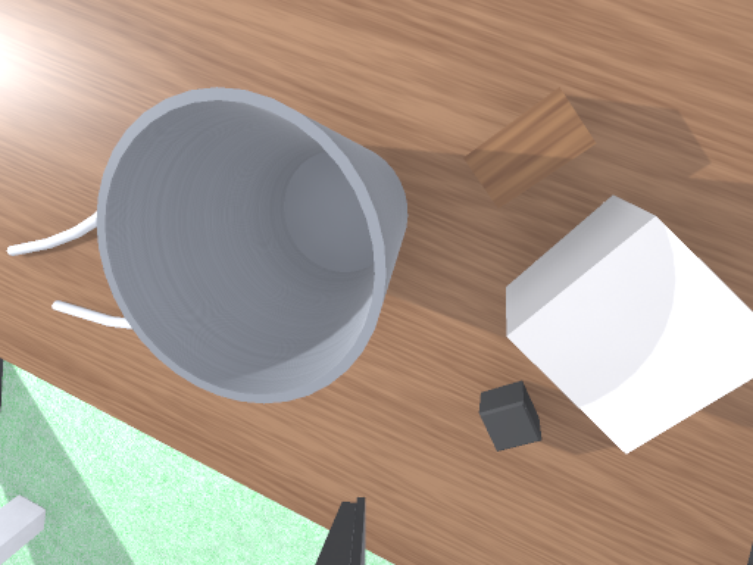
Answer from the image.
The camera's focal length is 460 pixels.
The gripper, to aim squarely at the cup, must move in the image up.
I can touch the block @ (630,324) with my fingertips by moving 44 millimetres to the right, 18 millimetres up and 67 millimetres forward.
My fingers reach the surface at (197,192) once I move 99 millimetres to the left, 57 millimetres up and 95 millimetres forward.
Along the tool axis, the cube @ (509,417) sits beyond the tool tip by 112 millimetres.
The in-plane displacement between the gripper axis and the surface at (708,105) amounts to 86 millimetres to the right and 88 millimetres up.
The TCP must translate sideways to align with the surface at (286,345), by 67 millimetres to the left.
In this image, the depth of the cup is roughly 196 millimetres.
